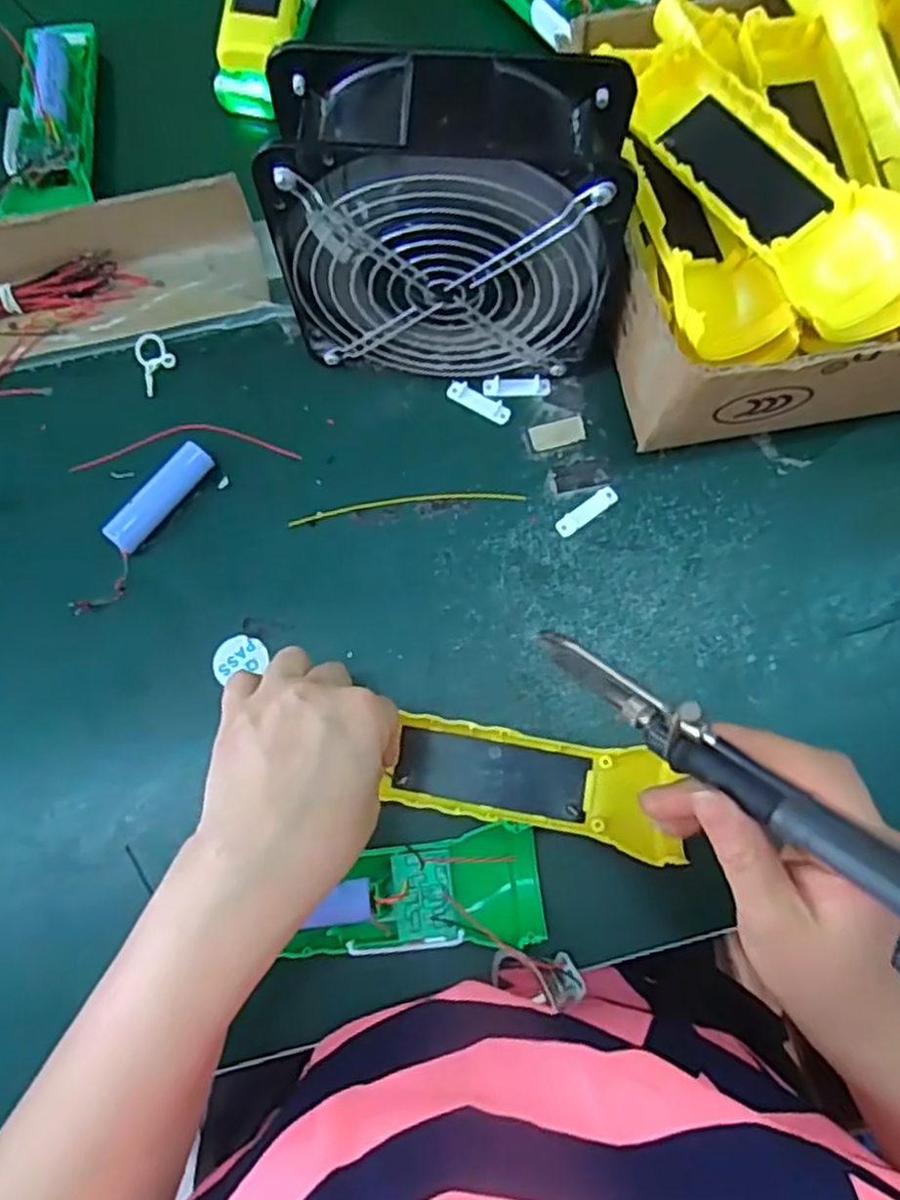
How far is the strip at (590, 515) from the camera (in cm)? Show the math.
Edges: (557, 533), (614, 491)
Actual size ≈ 3.8 cm
Apparent size = √((614 - 557)² + (533 - 491)²) = 71 px
Focal length ≈ 750 px
Distance from the camera = focal length · actual size / apparent size = 750 · 3.8 / 71 = 40.1 cm
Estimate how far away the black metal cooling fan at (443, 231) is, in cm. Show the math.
Edges: (257, 195), (634, 195)
Actual size ≈ 18.0 cm
Apparent size = 634 - 257 = 377 px
Distance from the camera = focal length · actual size / apparent size = 750 · 18.0 / 377 = 35.8 cm
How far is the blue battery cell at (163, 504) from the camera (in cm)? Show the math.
Edges: (204, 450), (113, 545)
Actual size ≈ 6.9 cm
Apparent size = √((204 - 113)² + (545 - 450)²) = 132 px
Distance from the camera = focal length · actual size / apparent size = 750 · 6.9 / 132 = 39.2 cm
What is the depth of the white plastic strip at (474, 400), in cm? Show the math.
Edges: (448, 385), (510, 419)
Actual size ≈ 3.9 cm
Apparent size = √((510 - 448)² + (419 - 385)²) = 71 px
Distance from the camera = focal length · actual size / apparent size = 750 · 3.9 / 71 = 41.2 cm
